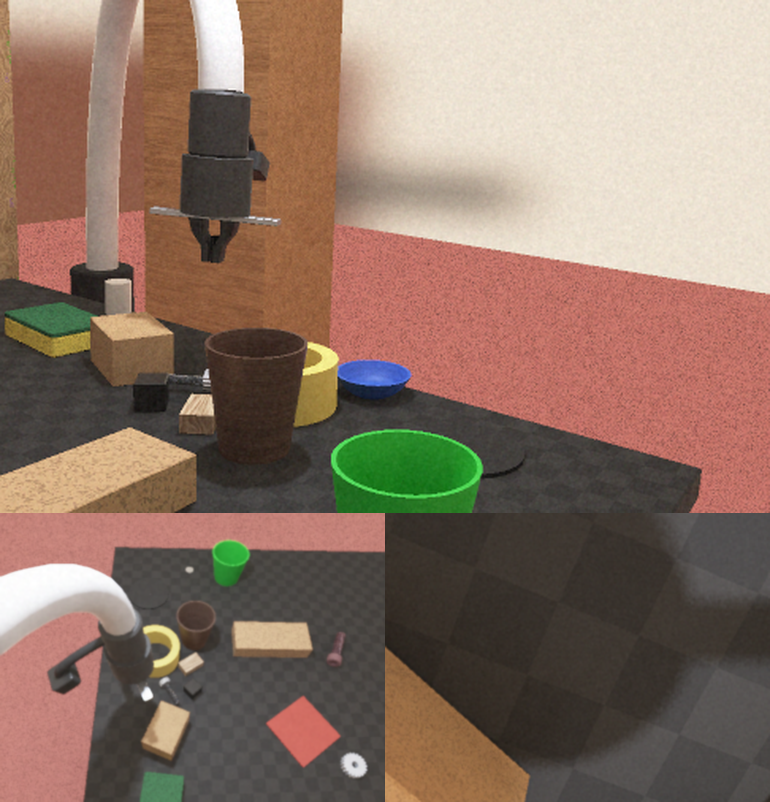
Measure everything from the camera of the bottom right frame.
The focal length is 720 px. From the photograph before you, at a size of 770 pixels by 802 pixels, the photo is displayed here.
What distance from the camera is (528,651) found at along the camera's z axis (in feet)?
0.706

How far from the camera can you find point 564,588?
206 millimetres

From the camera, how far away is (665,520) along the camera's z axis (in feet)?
0.645

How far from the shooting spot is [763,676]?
215 mm

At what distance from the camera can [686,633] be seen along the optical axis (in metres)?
0.210
